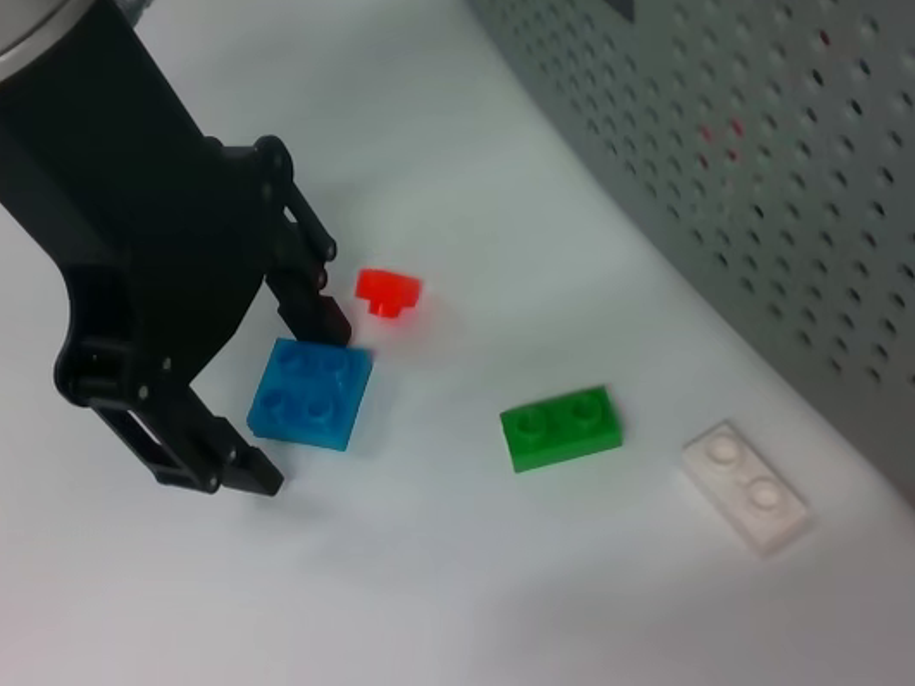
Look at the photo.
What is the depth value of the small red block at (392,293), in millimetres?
About 331 millimetres.
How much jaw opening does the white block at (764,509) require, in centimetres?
About 1.8 centimetres, judging by the image.
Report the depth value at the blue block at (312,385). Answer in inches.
About 12.5 inches from the camera.
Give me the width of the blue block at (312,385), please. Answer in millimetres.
Just about 31 millimetres.
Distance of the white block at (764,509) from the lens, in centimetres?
About 27.0 centimetres from the camera.
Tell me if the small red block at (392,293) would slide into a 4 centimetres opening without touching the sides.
yes
